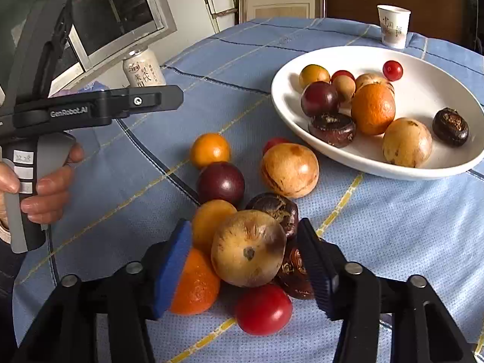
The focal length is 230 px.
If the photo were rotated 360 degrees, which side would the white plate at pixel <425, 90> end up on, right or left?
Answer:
Right
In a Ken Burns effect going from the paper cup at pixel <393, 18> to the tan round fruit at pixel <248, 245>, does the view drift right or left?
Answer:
Left
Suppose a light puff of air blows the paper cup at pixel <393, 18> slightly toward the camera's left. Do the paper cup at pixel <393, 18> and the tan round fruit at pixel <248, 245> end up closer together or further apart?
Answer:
Closer together
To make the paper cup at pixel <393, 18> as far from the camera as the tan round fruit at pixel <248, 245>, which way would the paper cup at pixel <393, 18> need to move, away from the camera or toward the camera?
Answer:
Toward the camera
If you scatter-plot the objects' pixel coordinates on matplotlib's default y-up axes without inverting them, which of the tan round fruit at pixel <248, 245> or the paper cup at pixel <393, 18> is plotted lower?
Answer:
The paper cup
